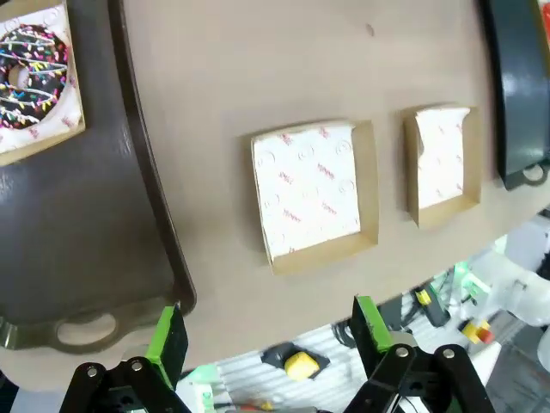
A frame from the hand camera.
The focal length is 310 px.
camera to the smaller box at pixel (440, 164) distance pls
15.0 inches
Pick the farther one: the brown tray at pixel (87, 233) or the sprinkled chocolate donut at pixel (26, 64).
the brown tray
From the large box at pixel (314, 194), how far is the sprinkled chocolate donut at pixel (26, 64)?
12.3 inches
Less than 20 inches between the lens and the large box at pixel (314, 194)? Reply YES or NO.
YES
